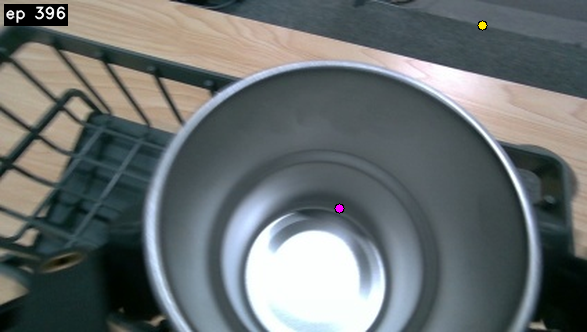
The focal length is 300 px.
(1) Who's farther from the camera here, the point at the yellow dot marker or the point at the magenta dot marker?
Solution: point at the yellow dot marker
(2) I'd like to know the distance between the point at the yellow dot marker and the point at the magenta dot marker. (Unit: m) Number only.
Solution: 1.521
